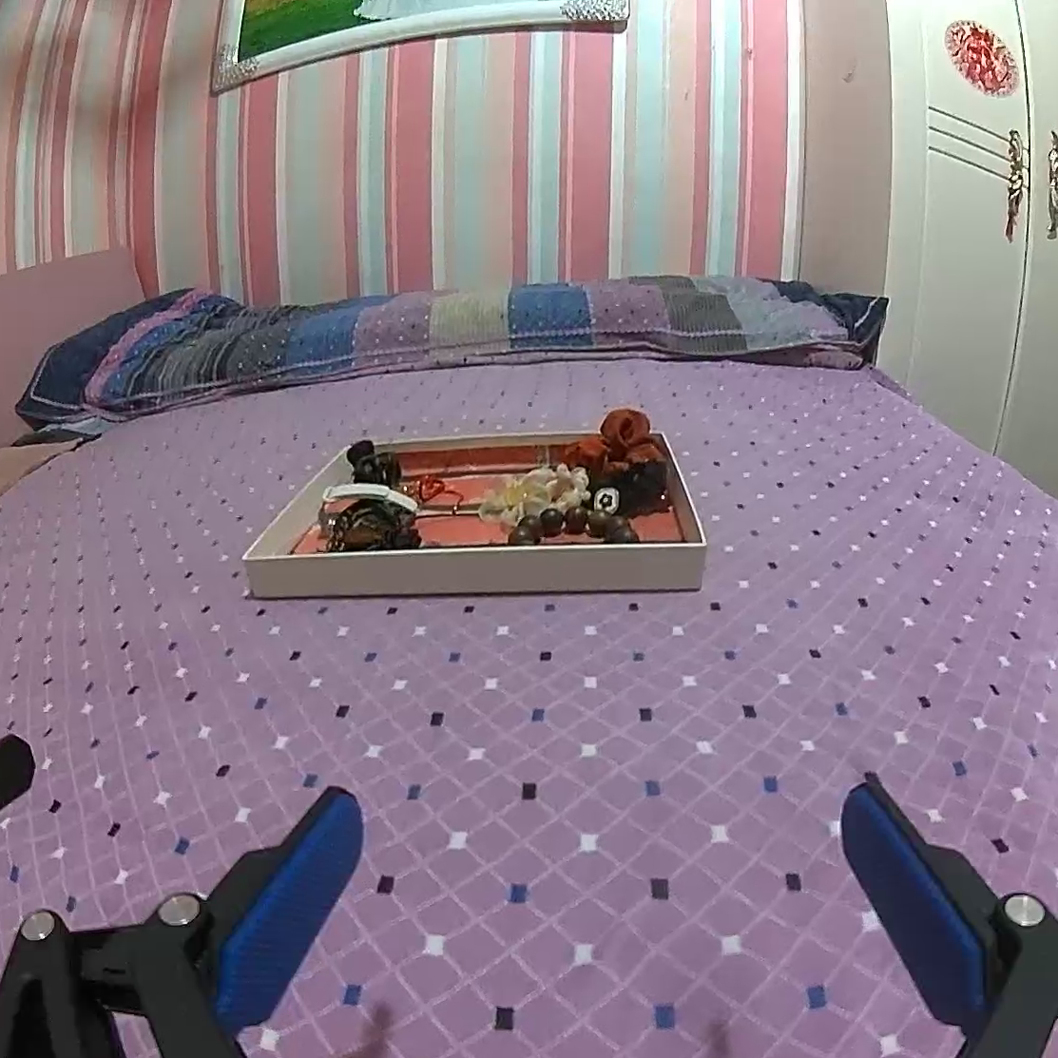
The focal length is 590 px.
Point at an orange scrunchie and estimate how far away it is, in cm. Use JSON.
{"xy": [621, 444], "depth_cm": 53.2}
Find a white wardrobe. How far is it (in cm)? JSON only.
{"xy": [1006, 242], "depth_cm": 91.2}
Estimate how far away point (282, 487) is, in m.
0.557
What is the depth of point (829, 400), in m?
0.878
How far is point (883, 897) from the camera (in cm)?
8.7
